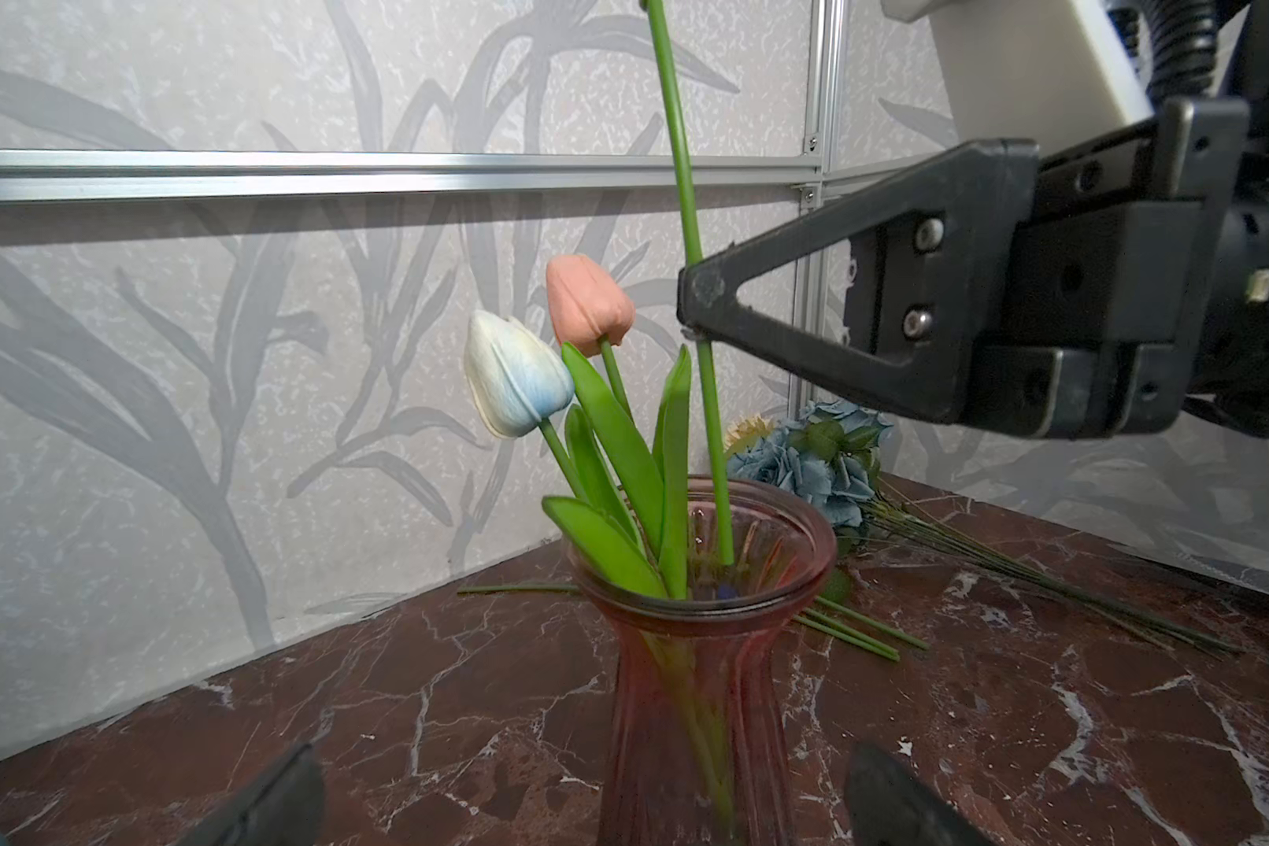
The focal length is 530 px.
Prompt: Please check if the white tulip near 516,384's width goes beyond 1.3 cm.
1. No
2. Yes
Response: 2. Yes

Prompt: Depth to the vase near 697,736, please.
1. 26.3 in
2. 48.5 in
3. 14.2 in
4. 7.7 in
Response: 4. 7.7 in

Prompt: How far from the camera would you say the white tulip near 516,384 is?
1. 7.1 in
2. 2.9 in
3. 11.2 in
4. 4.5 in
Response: 1. 7.1 in

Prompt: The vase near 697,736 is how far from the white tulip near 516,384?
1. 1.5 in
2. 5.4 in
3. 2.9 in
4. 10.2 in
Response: 2. 5.4 in

